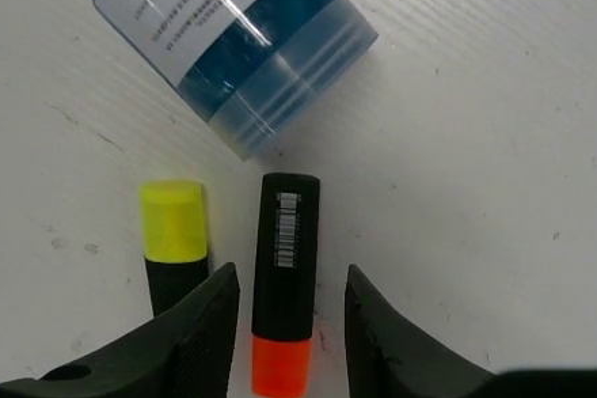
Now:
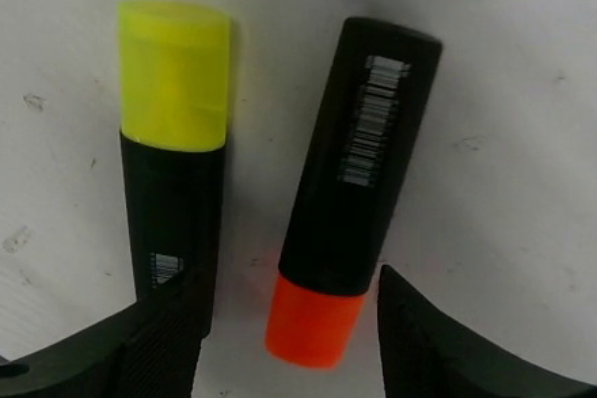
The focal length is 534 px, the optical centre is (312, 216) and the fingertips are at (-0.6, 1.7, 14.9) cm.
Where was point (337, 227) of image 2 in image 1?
[281, 295]
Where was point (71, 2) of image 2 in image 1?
[111, 188]
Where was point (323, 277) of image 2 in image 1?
[281, 331]
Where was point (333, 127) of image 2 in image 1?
[267, 235]
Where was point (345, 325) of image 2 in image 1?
[302, 362]
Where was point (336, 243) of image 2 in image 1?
[283, 305]
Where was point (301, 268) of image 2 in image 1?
[266, 327]
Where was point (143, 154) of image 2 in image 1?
[161, 268]
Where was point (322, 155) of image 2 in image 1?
[264, 253]
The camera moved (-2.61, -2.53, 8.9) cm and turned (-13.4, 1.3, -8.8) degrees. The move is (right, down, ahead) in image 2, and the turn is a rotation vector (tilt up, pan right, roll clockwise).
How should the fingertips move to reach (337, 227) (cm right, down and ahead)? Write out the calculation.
Same point in image 1: (281, 295)
Lens distortion: small
Corrected for the turn = (281, 295) rotated by (13.4, -1.3, 8.8) degrees = (267, 163)
Shift in x = 267 - 337 = -70 px
Pixels from centre = 267 - 312 = -45 px
Depth = (focal length · move right - pixels from centre · move ahead) / shift = (534 · (-2.61) - (-45) · 8.9) / (-70) = (-1393.74 - (-400.5)) / (-70) = -993.24 / (-70) = 14.2 cm
Right of the camera = (x - centre x) · depth / focal length = (337 - 312) · 14.2 / 534 = 0.7 cm
Down from the camera = (y - centre y) · depth / focal length = (227 - 216) · 14.2 / 534 = 0.3 cm
Offset = (right, down, depth) - fingertips = (0.7, 0.3, 14.2) - (-0.6, 1.7, 14.9) = (1.3, -1.4, -0.7) cm
Between the fingers? maybe
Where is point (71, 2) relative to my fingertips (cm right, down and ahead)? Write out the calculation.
Same point in image 1: (111, 188)
Lens distortion: small
Corrected for the turn = (111, 188) rotated by (13.4, -1.3, 8.8) degrees = (104, 25)
Shift in x = 104 - 71 = 33 px
Pixels from centre = 104 - 312 = -208 px
Depth = (focal length · move right - pixels from centre · move ahead) / shift = (534 · (-2.61) - (-208) · 8.9) / 33 = (-1393.74 - (-1851.2)) / 33 = 457.46 / 33 = 13.9 cm
Right of the camera = (x - centre x) · depth / focal length = (71 - 312) · 13.9 / 534 = -6.3 cm
Down from the camera = (y - centre y) · depth / focal length = (2 - 216) · 13.9 / 534 = -5.6 cm
Offset = (right, down, depth) - fingertips = (-6.3, -5.6, 13.9) - (-0.6, 1.7, 14.9) = (-5.7, -7.3, -1.0) cm
Between the fingers? no
